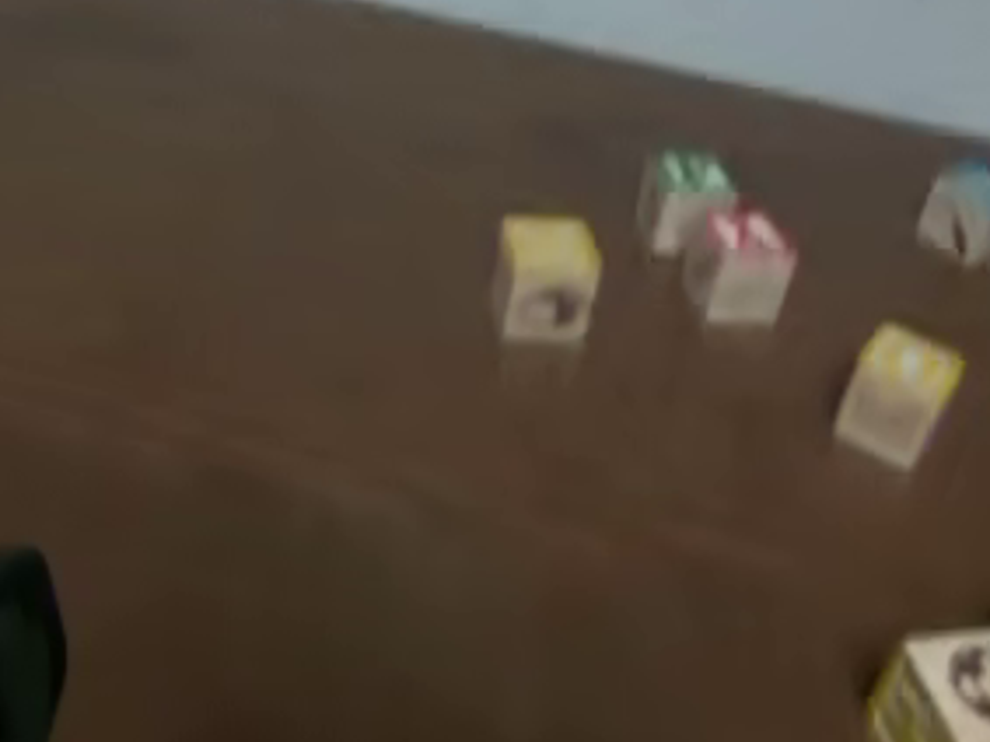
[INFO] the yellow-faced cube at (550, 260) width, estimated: 3.3 cm
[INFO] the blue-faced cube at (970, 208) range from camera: 49.2 cm
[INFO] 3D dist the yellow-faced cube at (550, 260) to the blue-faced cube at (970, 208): 20.9 cm
